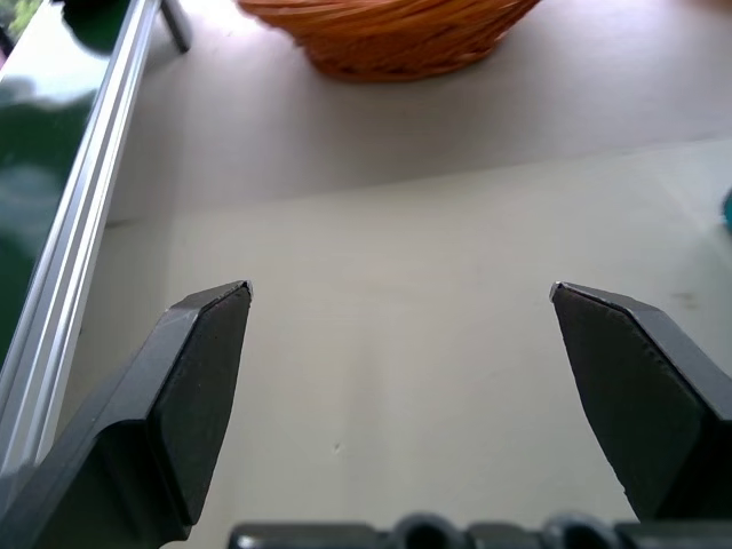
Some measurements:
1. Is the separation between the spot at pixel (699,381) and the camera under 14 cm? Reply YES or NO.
YES
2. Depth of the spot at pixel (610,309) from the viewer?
about 8.3 cm
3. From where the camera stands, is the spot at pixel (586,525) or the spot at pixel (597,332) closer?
the spot at pixel (586,525)
